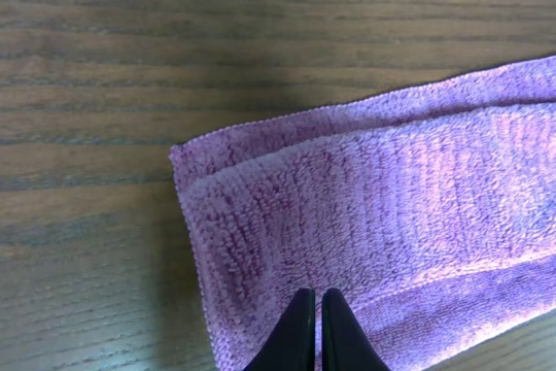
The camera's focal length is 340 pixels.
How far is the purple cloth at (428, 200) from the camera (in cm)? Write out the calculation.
True size: about 11.7 cm
Opposite edges: (404, 90), (462, 349)
Apparent size = sqrt((462 - 404)^2 + (349 - 90)^2) = 265 px
Distance from the camera = focal length * true size / apparent size = 340 * 11.7 / 265 = 15.0 cm
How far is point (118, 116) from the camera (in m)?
0.129
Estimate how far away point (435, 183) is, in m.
0.145
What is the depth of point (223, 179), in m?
0.122
